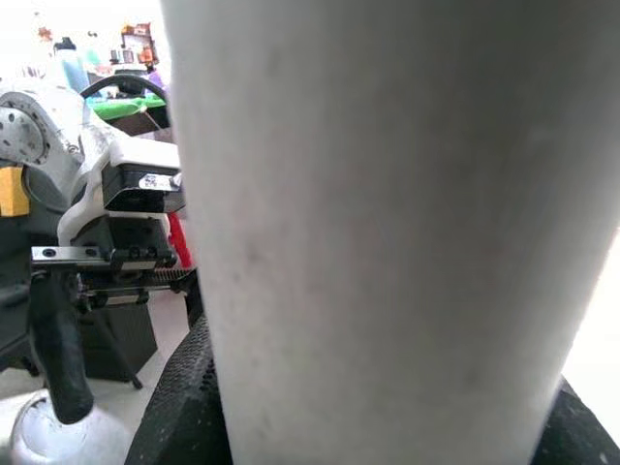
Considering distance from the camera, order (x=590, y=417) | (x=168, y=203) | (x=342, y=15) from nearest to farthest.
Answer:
(x=342, y=15) → (x=590, y=417) → (x=168, y=203)

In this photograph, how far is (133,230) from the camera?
0.717 feet

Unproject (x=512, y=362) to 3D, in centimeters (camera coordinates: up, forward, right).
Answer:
(-1.8, 5.2, 2.7)

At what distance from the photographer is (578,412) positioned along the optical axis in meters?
0.063

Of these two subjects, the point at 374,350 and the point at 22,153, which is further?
the point at 22,153

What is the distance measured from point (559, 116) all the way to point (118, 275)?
225mm

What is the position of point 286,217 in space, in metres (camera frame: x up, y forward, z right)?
(0.001, 0.046, -0.003)

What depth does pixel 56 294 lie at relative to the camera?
0.657 feet

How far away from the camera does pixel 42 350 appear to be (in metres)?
0.195

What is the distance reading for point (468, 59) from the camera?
3.6 centimetres

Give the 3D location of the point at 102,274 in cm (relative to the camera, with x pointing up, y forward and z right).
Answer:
(-2.5, 22.1, -11.6)

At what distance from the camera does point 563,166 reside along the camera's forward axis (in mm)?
40

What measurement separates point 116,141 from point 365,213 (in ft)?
0.596

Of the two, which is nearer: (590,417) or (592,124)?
(592,124)

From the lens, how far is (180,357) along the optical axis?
0.068m

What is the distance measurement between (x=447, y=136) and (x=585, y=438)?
0.178 feet

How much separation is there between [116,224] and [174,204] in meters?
0.035

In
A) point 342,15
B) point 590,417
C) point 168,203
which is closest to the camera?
point 342,15

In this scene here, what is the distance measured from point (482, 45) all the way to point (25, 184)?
1.057ft

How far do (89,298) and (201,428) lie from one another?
0.187m

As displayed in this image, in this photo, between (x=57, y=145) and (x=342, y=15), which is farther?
(x=57, y=145)

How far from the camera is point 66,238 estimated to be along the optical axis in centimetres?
21.7

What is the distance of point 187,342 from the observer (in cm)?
7.3
